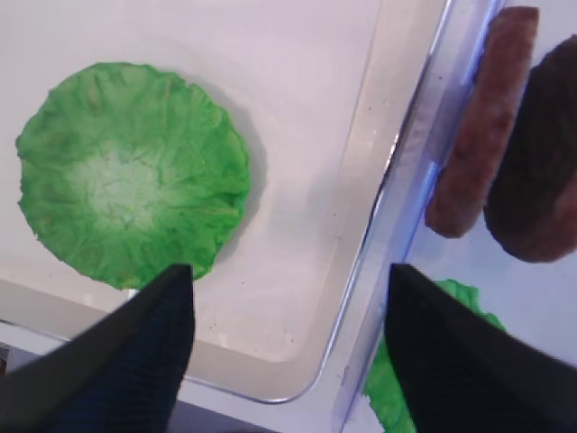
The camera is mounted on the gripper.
How far are the tips of the gripper jaws from the bright green lettuce leaf at (x=137, y=175)? (Unit: m)
The gap is 0.139 meters.
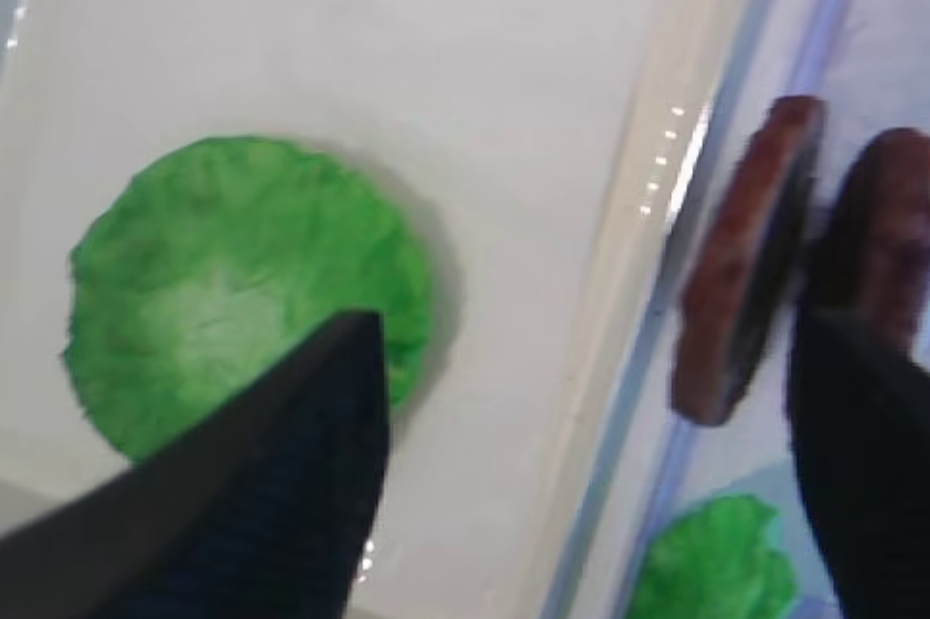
How far are the tips of the gripper jaws from the bright green lettuce leaf at (x=238, y=242)? (Unit: m)
The gap is 0.222 meters.
